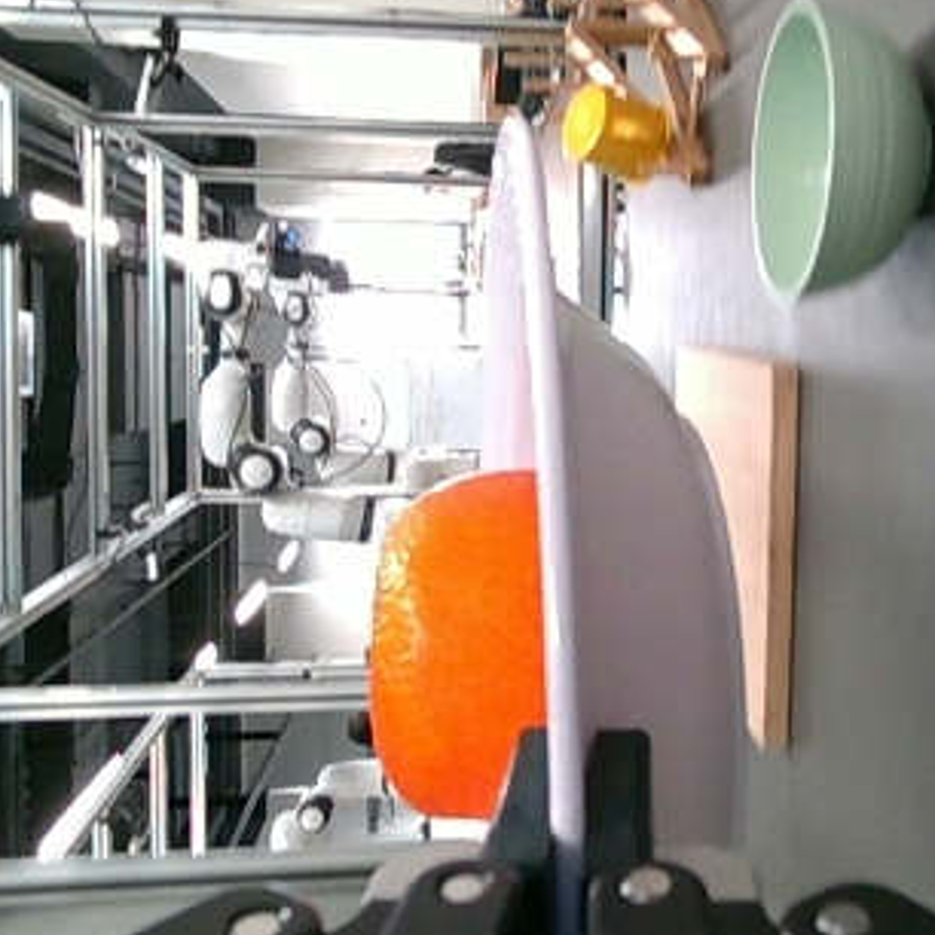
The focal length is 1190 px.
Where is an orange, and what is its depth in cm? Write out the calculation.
Pixel: (450, 640)
Edge pixels: (455, 484), (455, 817)
Size in the image = 817 − 484 = 333 px
Actual size ≈ 5.6 cm
Depth = focal length × actual size ÷ size in the image = 1190 × 5.6 ÷ 333 = 20.0 cm
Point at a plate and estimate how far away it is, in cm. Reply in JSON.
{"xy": [646, 545], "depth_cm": 17.3}
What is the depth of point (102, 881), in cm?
136.9
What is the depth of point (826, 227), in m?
0.481
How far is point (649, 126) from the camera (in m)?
0.989
